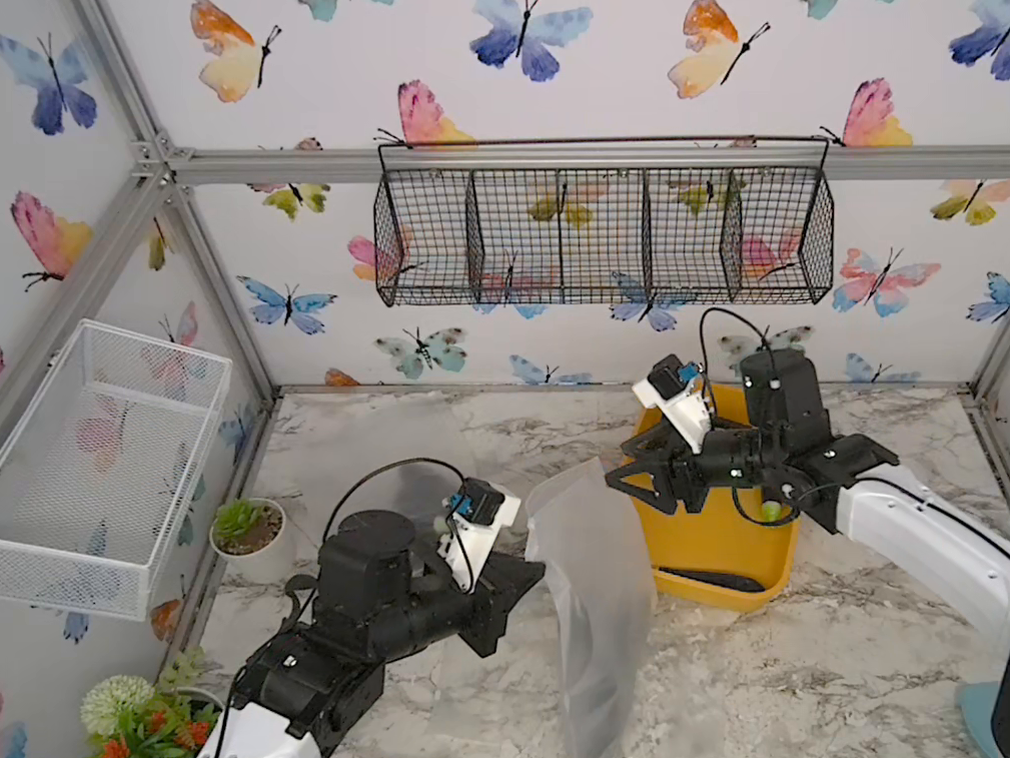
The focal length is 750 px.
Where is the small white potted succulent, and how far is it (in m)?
(243, 534), 0.947 m
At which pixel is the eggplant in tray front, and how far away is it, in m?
(730, 582), 0.961 m
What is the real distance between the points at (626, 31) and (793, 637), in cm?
75.1
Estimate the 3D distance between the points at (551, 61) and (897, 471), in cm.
61.9
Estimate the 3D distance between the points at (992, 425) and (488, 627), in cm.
98.6
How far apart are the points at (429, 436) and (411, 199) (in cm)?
36.8
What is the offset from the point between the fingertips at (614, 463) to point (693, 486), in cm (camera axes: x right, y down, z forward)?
7.5, 2.2, -7.4
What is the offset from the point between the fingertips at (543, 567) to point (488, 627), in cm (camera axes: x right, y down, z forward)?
-4.0, 3.7, -9.6
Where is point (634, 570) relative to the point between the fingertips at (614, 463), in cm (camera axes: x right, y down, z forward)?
2.7, 12.8, 8.8
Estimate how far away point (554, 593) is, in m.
0.730
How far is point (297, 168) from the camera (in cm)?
95.0
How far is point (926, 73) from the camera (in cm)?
89.5
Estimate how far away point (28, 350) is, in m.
0.721
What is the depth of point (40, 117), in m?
0.783
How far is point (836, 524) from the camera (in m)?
0.639
